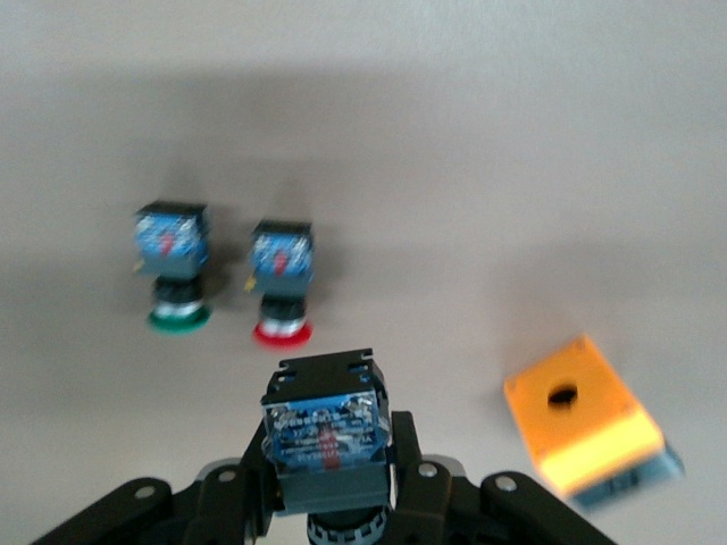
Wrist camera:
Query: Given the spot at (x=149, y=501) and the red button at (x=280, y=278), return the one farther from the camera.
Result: red button at (x=280, y=278)
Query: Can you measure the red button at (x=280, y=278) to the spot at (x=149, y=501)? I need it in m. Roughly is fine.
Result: 0.17
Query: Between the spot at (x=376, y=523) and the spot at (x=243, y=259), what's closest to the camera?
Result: spot at (x=376, y=523)
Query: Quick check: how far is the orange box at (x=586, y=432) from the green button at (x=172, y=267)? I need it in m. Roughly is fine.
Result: 0.27
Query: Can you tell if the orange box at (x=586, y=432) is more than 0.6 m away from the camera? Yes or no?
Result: No
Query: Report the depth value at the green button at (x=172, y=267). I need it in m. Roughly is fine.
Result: 0.27
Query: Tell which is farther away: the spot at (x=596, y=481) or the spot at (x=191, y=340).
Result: spot at (x=191, y=340)
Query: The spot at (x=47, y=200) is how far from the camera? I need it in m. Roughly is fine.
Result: 0.27
